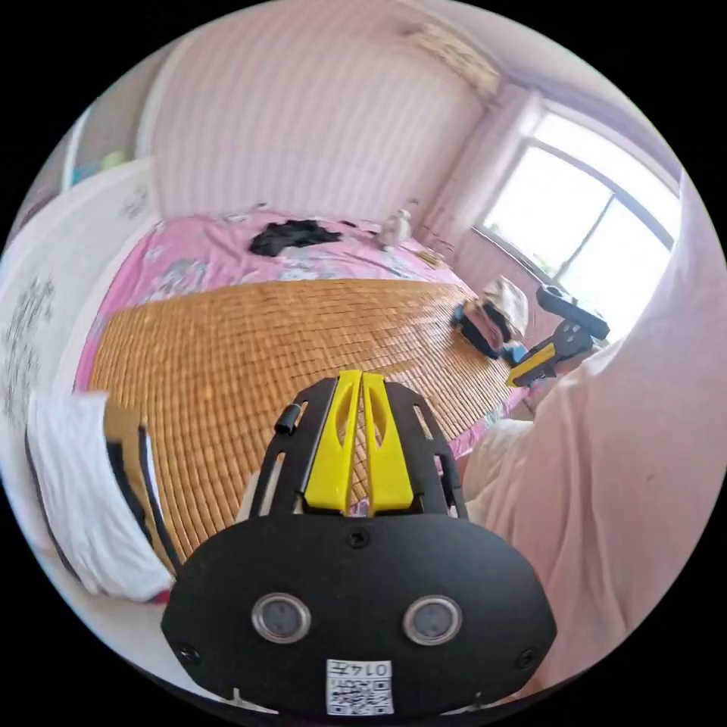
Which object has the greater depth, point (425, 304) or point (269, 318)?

Point (425, 304).

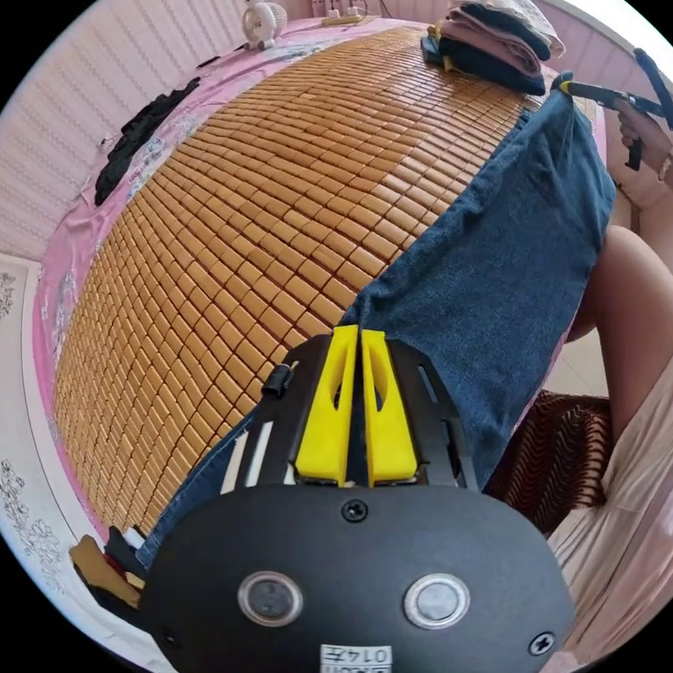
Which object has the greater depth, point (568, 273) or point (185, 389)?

Point (185, 389).

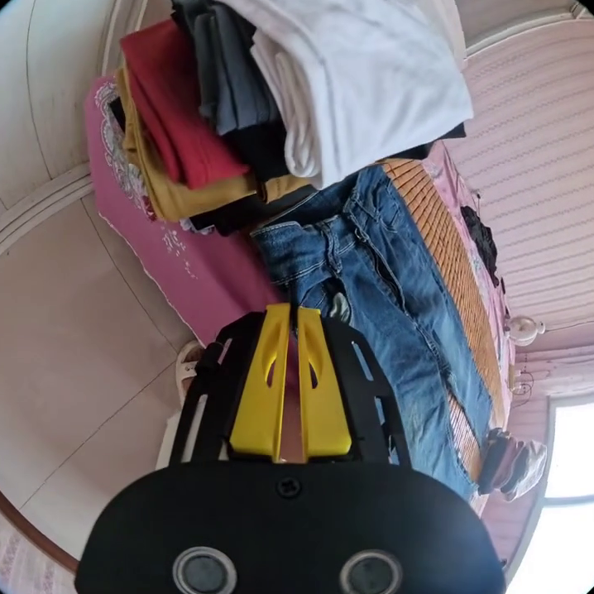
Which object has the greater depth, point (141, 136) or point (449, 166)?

Point (449, 166).

